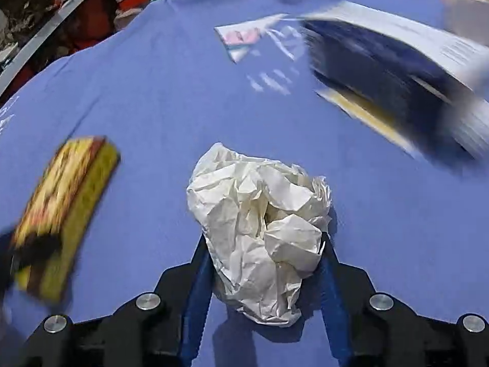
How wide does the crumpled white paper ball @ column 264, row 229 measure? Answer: around 4 centimeters
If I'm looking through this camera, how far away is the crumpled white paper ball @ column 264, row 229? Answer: around 11 centimeters
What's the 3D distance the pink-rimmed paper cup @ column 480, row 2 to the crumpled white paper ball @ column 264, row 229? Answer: around 24 centimeters
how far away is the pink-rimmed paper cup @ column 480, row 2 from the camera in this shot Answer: around 17 centimeters
